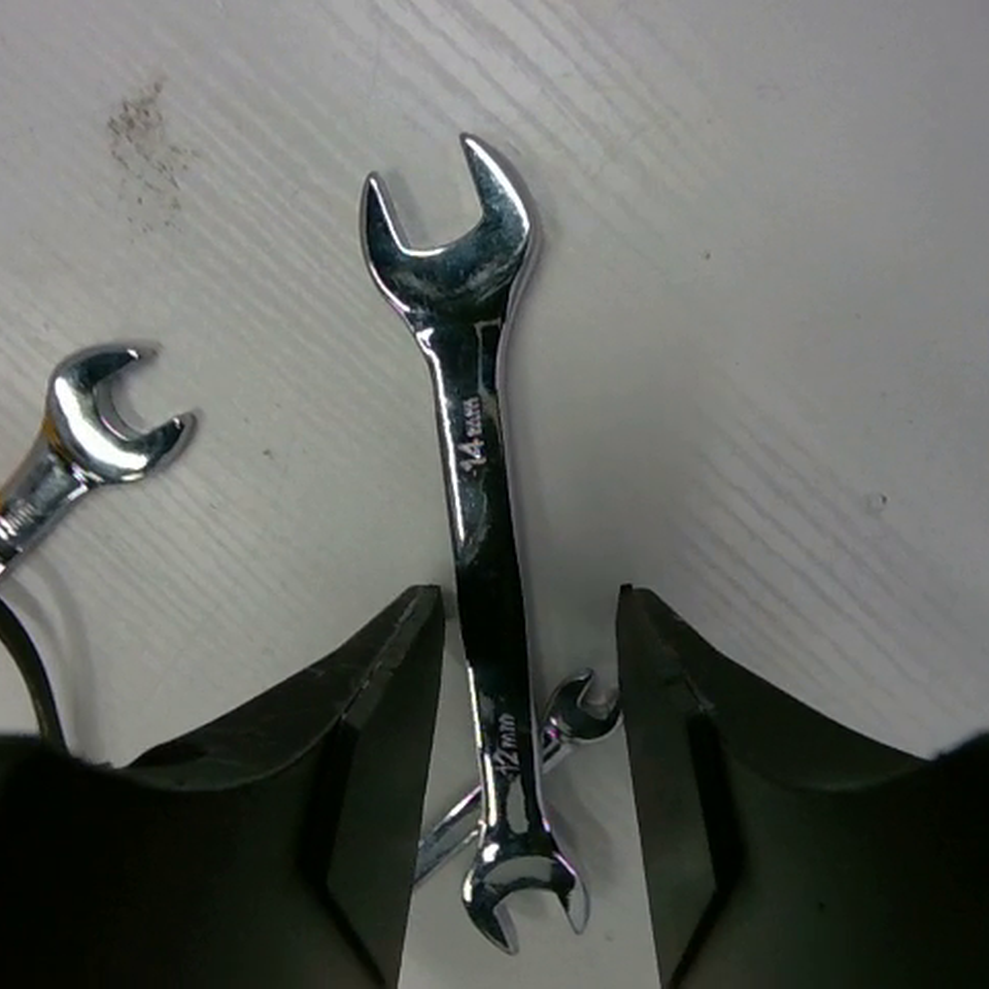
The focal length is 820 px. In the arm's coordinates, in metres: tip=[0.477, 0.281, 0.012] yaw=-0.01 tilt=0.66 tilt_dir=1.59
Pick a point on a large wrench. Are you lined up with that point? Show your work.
Large wrench: pixel (454, 293)
Where the gripper would land if lowered straight down: (526, 604)
Gap right in the image ≈ -0.012 m
Gap up in the image ≈ 0.055 m
Image right, in the arm's axes = (cos(yaw), sin(yaw)) = (cos(-0.01), sin(-0.01)) = (1.000, -0.010)
Image up, in the arm's axes = (-sin(yaw), cos(yaw)) = (0.010, 1.000)
Move = gap right * image right + gap up * image up = -0.012 * (1.000, -0.010) + 0.055 * (0.010, 1.000) = (-0.011, 0.055) m
Goal = tip + move = (0.477, 0.281) + (-0.011, 0.055) = (0.466, 0.336) m
Length of the move = sqrt((-0.011)^2 + 0.055^2) = 0.056 m
Lined up (within 0.02 m)? 0.056 >= 0.02, so no
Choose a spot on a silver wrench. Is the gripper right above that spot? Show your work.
Silver wrench: pixel (577, 722)
Where the gripper would land if lowered straight down: (526, 604)
Gap right in the image ≈ 0.009 m
Gap up in the image ≈ -0.024 m
Image right, in the arm's axes = (cos(yaw), sin(yaw)) = (cos(-0.01), sin(-0.01)) = (1.000, -0.010)
Image up, in the arm's axes = (-sin(yaw), cos(yaw)) = (0.010, 1.000)
Move = gap right * image right + gap up * image up = 0.009 * (1.000, -0.010) + (-0.024) * (0.010, 1.000) = (0.009, -0.024) m
Goal = tip + move = (0.477, 0.281) + (0.009, -0.024) = (0.486, 0.257) m
Length of the move = sqrt(0.009^2 + (-0.024)^2) = 0.026 m
Lined up (within 0.02 m)? 0.026 >= 0.02, so no
